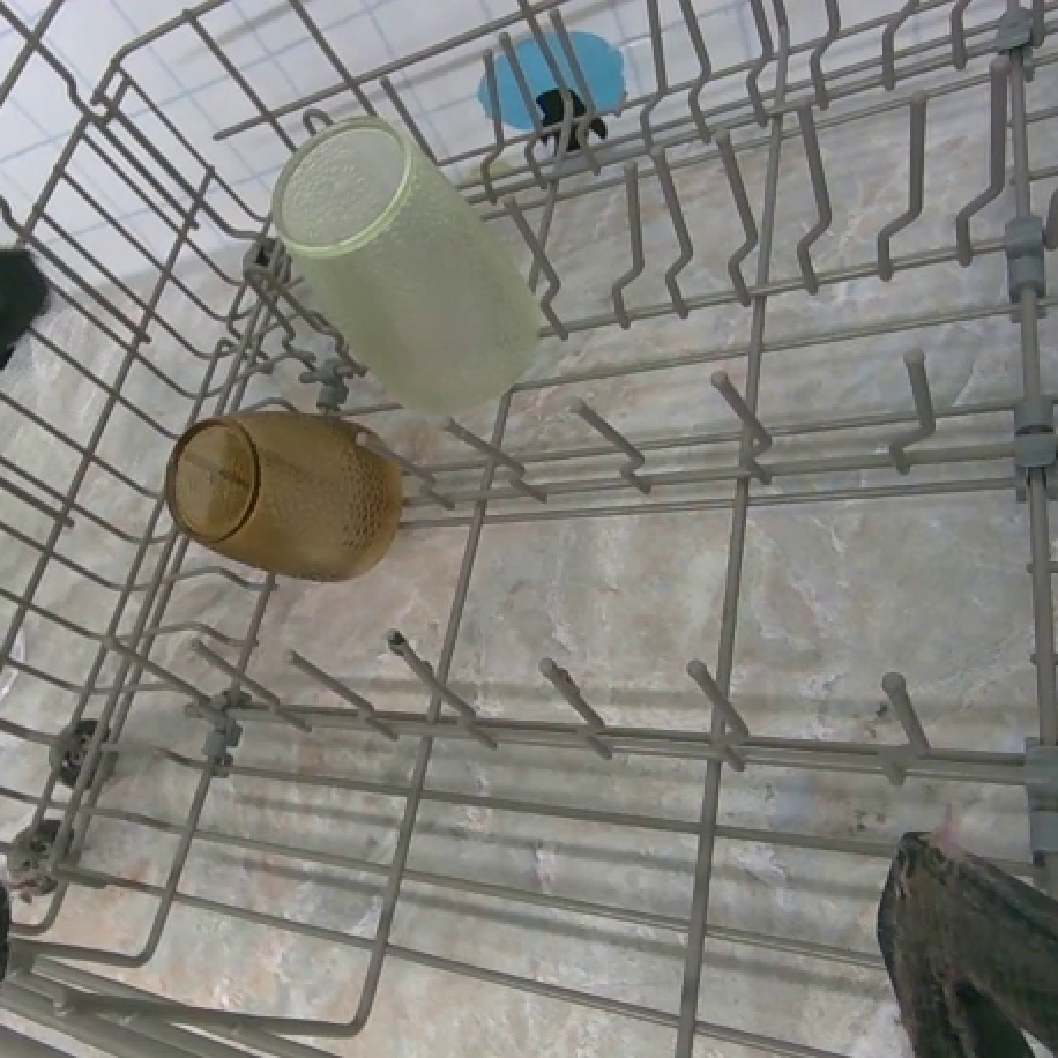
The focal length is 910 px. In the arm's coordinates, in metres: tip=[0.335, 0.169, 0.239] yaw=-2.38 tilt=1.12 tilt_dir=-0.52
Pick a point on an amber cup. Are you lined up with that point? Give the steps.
Amber cup: at (278, 490)
Where the gripper would land, going straight down: (841, 1055)
Offset right in the image: about -0.140 m
Offset up in the image: about 0.188 m
Image right, in the arm's axes = (cos(yaw), sin(yaw)) = (cos(-2.38), sin(-2.38)) = (-0.724, -0.690)
Image up, in the arm's axes = (-sin(yaw), cos(yaw)) = (0.690, -0.724)
Move = offset right * image right + offset up * image up = -0.140 * (-0.724, -0.690) + 0.188 * (0.690, -0.724) = (0.231, -0.040) m
Goal = tip + move = (0.335, 0.169) + (0.231, -0.040) = (0.566, 0.129) m
Length of the move = sqrt(0.231^2 + (-0.040)^2) = 0.234 m
Lined up (within 0.02 m)? 0.234 >= 0.02, so no
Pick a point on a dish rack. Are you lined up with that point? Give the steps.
Dish rack: at (518, 818)
Where the gripper would land, going straight down: (841, 1055)
Offset right in the image: about -0.098 m
Offset up in the image: about 0.085 m
Image right, in the arm's axes = (cos(yaw), sin(yaw)) = (cos(-2.38), sin(-2.38)) = (-0.724, -0.690)
Image up, in the arm's axes = (-sin(yaw), cos(yaw)) = (0.690, -0.724)
Move = offset right * image right + offset up * image up = -0.098 * (-0.724, -0.690) + 0.085 * (0.690, -0.724) = (0.130, 0.006) m
Goal = tip + move = (0.335, 0.169) + (0.130, 0.006) = (0.465, 0.175) m
Length of the move = sqrt(0.130^2 + 0.006^2) = 0.130 m
Lined up (within 0.02 m)? 0.130 >= 0.02, so no
